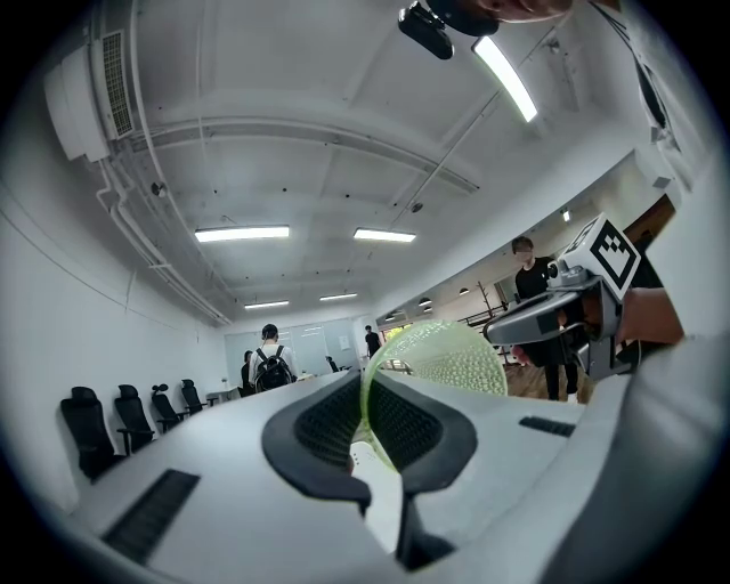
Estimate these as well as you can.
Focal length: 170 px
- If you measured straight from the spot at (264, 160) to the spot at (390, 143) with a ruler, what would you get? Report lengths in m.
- Best guess: 1.624 metres.
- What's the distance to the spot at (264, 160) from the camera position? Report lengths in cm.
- About 171.5 centimetres.
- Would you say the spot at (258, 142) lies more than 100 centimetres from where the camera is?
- yes
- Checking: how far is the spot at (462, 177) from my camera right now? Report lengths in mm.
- That's 2527 millimetres.
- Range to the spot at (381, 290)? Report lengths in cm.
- The camera is 588.8 centimetres from the spot at (381, 290).
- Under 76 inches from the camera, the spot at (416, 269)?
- no
